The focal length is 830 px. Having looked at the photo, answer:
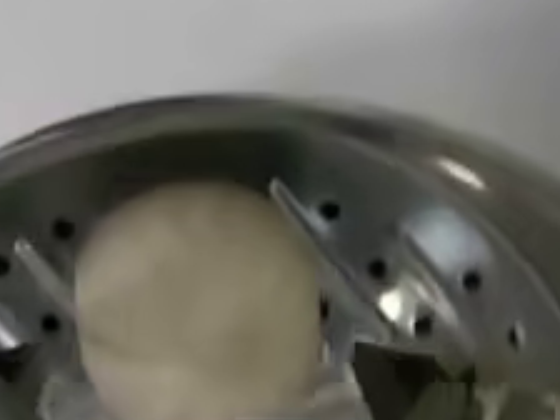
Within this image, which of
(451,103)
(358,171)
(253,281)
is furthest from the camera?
(451,103)

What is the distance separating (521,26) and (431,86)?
58 millimetres

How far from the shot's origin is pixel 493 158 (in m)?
0.206

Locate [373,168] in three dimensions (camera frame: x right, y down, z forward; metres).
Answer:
(0.029, -0.013, 0.272)

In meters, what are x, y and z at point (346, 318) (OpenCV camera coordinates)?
(0.020, 0.035, 0.278)

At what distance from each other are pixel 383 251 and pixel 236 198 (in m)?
0.054

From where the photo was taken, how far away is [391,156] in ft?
0.892

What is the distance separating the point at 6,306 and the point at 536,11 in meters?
0.321

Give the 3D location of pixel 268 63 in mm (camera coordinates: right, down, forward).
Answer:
(-7, -73, 414)

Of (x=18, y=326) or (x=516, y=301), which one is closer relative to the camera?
(x=18, y=326)

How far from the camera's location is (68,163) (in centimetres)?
24.7

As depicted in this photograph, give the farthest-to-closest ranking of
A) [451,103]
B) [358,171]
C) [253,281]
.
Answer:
[451,103]
[358,171]
[253,281]

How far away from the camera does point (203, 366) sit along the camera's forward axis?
0.239 metres

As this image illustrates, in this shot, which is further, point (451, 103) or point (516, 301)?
point (451, 103)

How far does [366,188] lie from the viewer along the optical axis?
27.4 cm

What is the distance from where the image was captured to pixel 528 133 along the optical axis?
0.450 m

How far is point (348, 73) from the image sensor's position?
42.5cm

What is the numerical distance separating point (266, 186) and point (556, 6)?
25.4 centimetres

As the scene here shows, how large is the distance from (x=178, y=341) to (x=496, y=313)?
0.111 m

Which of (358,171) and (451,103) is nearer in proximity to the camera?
(358,171)

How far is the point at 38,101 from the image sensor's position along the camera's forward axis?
0.388m

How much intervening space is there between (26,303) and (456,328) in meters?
0.141

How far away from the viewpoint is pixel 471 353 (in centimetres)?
28.8
